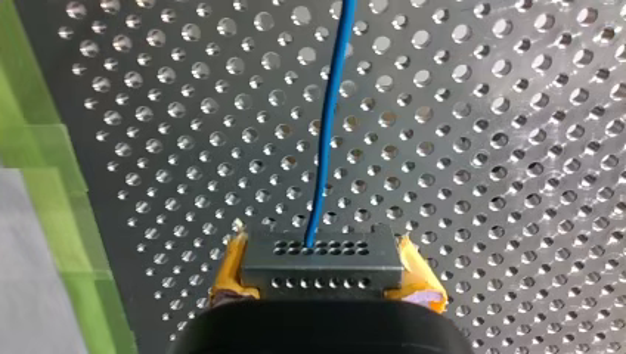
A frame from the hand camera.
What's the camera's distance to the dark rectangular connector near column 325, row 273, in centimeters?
11.3 centimeters.
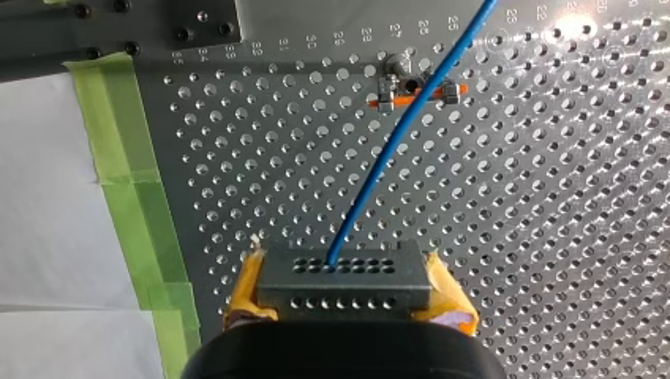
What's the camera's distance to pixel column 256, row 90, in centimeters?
35.6 centimeters.
